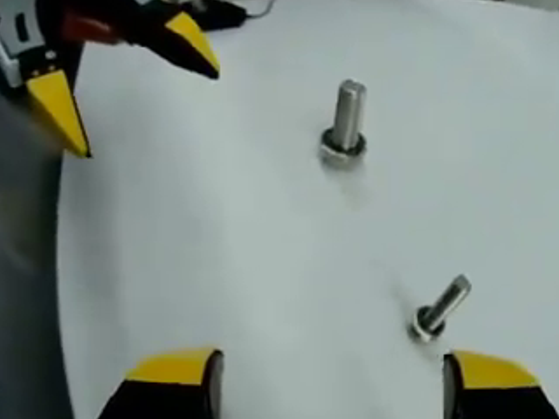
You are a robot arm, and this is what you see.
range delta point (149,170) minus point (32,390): 110 millimeters
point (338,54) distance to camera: 399 millimeters
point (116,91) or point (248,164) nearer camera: Point (248,164)
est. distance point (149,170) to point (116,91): 136 millimeters
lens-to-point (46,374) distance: 180 millimeters
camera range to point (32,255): 229 millimeters
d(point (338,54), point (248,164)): 207 millimeters
